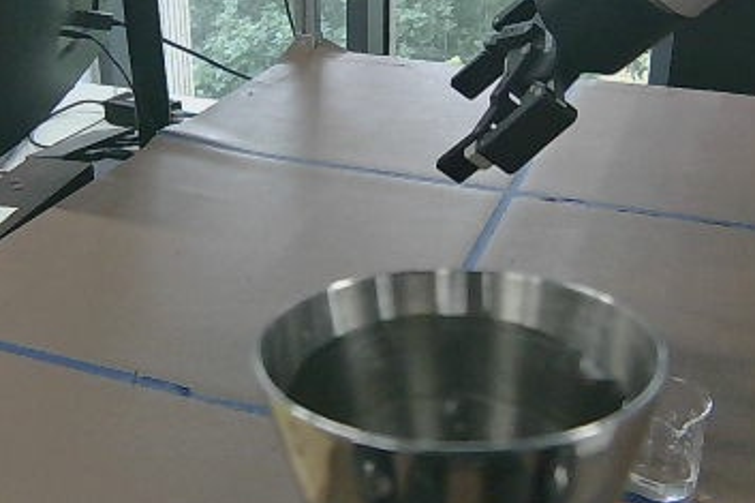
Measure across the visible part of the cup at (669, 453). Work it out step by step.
True size ≈ 7.6 cm
Endpoints: (657, 501), (688, 379)
Size in pixels = √((688 - 657)² + (501 - 379)²) = 126 px
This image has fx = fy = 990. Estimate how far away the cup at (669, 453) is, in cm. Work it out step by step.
Distance = focal length · true size / size in pixels = 990 · 7.6 / 126 = 59.7 cm
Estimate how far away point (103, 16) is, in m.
1.197
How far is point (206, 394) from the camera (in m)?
0.675
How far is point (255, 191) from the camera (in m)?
0.986
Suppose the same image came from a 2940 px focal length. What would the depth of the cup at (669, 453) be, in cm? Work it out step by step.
Distance = focal length · true size / size in pixels = 2940 · 7.6 / 126 = 177.3 cm
